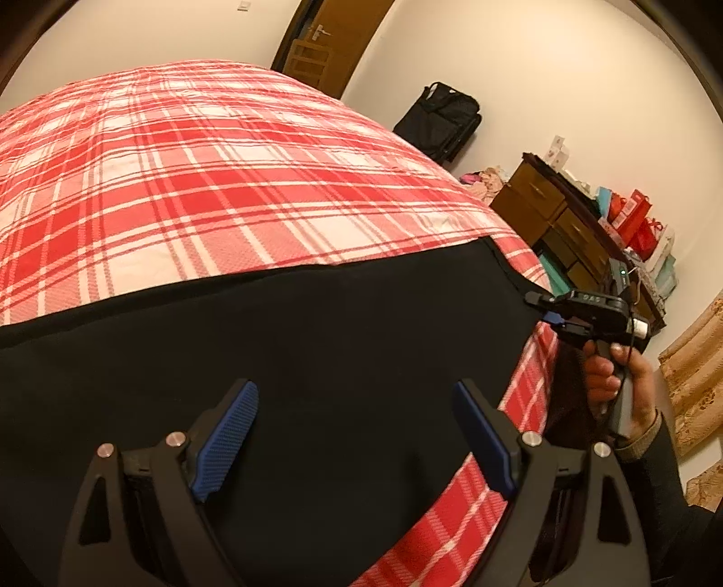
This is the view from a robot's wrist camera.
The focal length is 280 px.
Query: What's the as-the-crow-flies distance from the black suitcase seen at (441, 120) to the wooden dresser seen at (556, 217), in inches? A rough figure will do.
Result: Roughly 43 in.
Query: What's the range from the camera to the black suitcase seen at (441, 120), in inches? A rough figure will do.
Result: That's 62 in.
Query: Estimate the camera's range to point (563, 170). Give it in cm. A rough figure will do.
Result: About 105 cm from the camera.
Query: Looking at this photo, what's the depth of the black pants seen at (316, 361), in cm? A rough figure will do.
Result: About 15 cm from the camera.
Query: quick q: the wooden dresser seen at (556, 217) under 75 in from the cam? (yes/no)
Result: Yes.
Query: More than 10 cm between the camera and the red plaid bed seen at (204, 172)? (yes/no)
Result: Yes.
